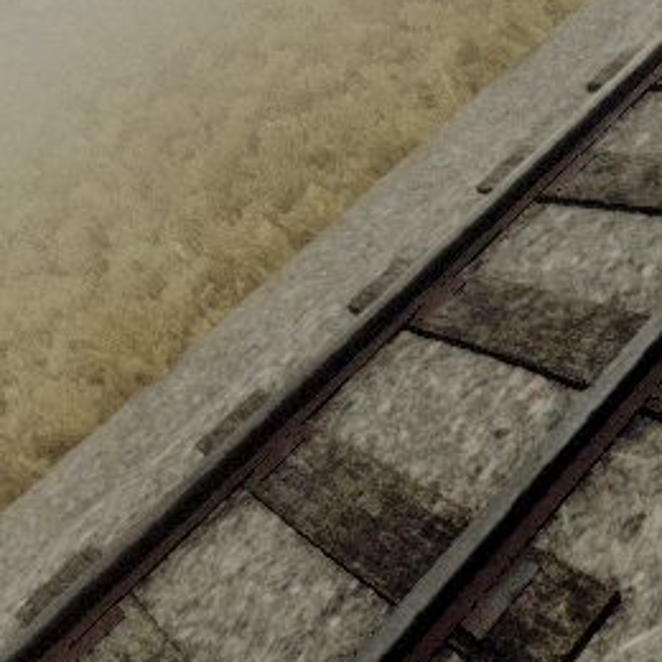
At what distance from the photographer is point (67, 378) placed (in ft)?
22.8

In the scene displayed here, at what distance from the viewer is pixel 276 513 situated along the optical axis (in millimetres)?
3871

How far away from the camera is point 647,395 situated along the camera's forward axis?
3.30m

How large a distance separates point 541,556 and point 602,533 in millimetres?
249

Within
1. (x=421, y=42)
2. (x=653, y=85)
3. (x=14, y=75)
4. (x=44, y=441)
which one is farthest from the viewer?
(x=14, y=75)

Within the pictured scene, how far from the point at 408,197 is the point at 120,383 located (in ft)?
8.75

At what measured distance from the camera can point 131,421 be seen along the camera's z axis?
553cm

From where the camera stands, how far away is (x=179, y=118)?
1117 cm

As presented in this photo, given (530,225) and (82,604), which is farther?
(530,225)

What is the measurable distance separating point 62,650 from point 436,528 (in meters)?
1.86

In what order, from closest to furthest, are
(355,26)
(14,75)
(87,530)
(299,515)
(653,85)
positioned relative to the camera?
(299,515)
(87,530)
(653,85)
(355,26)
(14,75)

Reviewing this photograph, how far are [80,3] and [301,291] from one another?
25.7m

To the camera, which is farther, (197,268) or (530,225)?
(197,268)

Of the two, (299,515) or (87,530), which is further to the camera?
(87,530)

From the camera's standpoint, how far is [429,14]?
31.4ft

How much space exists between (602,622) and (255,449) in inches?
79.3

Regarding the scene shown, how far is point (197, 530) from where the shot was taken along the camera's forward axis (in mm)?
4124

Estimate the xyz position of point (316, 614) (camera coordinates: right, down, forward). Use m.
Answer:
(-0.05, 1.17, 3.36)

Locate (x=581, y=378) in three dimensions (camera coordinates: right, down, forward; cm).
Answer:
(112, 21, 358)

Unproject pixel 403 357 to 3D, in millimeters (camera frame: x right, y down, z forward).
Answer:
(400, 144, 4393)

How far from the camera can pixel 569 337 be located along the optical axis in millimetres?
3818

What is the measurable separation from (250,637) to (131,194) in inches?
281

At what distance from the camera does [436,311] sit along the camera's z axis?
176 inches
